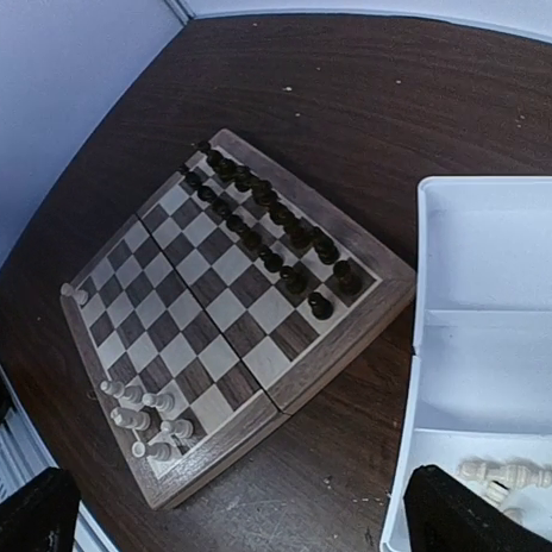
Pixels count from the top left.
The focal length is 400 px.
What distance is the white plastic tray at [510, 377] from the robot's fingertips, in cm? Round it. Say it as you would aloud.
Twenty-four centimetres.
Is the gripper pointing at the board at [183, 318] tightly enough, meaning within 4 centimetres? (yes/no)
No.
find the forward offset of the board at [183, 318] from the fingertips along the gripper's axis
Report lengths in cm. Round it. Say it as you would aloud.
Twenty-six centimetres.
